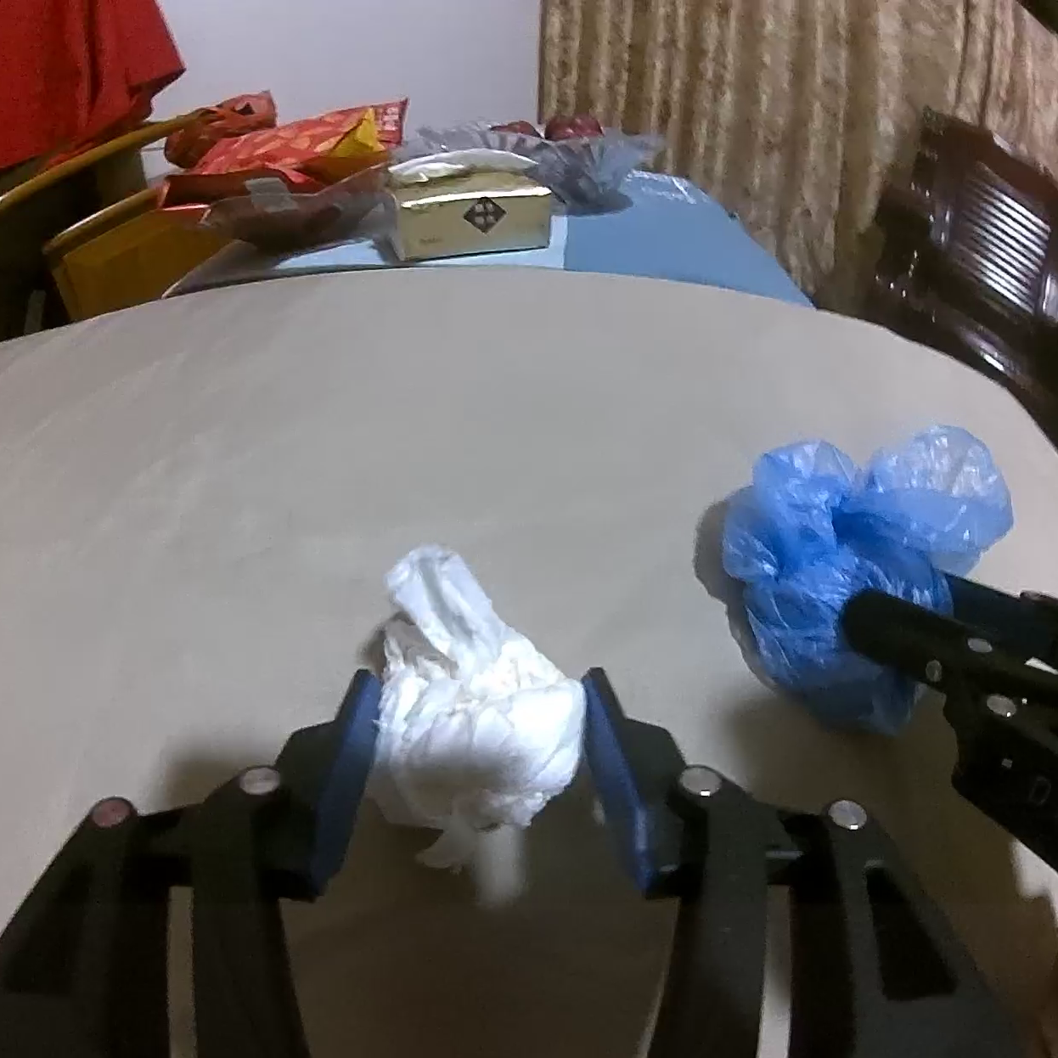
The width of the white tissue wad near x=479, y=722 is 4.4 centimeters.
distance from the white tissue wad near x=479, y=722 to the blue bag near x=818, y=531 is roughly 11.0 centimeters
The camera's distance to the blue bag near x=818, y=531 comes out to 12.9 centimeters.
